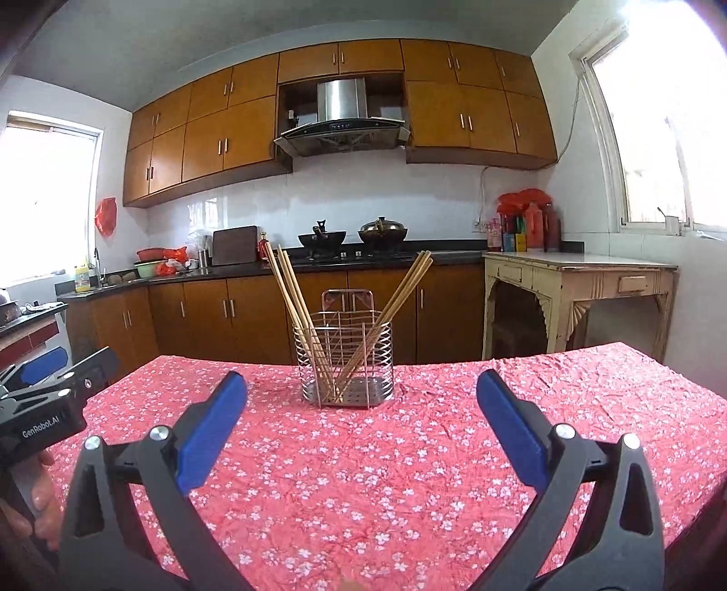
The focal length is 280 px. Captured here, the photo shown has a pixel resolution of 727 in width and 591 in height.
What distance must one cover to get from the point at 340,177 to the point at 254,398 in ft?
6.132

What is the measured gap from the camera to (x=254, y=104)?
1.525 m

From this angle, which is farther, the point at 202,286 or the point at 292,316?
the point at 202,286

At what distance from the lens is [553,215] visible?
1.575m

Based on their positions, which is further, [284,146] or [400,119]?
[400,119]

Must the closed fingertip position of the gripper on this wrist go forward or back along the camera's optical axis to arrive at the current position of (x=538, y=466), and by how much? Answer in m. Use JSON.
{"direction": "back", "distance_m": 0.071}

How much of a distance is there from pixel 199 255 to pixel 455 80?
93.91 inches

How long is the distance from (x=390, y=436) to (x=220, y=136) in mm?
2116

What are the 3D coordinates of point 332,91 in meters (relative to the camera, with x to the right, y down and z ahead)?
(-0.204, -1.407, 1.534)

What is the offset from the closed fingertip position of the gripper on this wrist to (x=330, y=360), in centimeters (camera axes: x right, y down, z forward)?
(-5.0, 6.0, 28.5)

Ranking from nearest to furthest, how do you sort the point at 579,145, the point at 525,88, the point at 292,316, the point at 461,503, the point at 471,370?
the point at 461,503 → the point at 292,316 → the point at 471,370 → the point at 579,145 → the point at 525,88

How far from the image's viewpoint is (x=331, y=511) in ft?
0.683

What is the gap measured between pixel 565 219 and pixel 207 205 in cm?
284.1

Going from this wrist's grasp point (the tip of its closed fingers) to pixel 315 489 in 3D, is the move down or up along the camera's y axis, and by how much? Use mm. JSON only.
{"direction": "down", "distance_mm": 163}

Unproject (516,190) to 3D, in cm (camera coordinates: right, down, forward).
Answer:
(124.0, -85.8, 189.0)

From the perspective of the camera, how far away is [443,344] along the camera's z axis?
5.169ft

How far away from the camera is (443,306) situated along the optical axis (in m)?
1.526

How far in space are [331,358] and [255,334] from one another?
1.355 metres

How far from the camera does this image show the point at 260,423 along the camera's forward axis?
35.5cm

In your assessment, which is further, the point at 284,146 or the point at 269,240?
the point at 269,240

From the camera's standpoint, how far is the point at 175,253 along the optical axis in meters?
1.973

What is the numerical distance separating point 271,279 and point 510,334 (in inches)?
50.70

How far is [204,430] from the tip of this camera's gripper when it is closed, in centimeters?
7.7

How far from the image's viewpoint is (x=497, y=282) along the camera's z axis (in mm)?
1311

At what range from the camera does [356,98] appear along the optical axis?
155.6 centimetres

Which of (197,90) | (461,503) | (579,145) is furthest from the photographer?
(197,90)

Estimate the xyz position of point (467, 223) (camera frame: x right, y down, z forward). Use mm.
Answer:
(798, -552, 1966)
